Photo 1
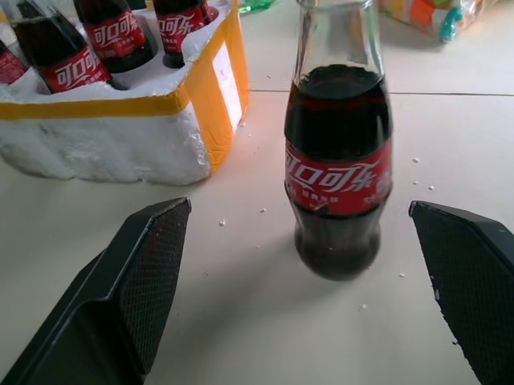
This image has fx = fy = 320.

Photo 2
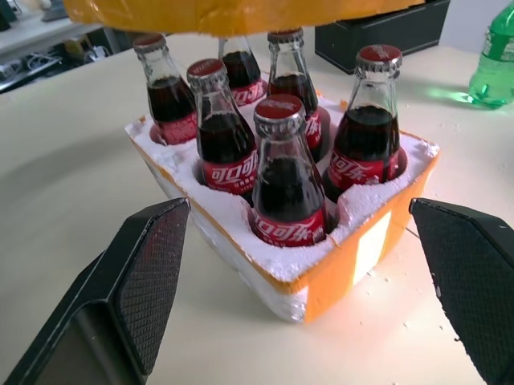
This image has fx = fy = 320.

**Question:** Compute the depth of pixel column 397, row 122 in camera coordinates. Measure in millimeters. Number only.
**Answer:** 217

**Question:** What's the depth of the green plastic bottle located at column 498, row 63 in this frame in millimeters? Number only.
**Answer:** 398

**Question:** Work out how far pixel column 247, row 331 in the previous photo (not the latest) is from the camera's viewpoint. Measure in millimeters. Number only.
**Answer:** 205

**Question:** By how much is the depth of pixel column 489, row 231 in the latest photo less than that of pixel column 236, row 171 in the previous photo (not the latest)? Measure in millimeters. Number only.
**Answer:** 223

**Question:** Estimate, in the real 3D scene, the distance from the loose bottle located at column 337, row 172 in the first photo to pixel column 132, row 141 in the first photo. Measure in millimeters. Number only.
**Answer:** 170

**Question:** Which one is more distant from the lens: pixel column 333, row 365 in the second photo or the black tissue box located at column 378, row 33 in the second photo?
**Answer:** black tissue box located at column 378, row 33 in the second photo

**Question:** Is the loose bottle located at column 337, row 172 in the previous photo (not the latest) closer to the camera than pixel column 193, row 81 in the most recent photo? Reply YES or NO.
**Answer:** YES.

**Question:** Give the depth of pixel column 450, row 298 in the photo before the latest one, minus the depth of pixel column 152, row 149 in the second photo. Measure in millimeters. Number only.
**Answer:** -217

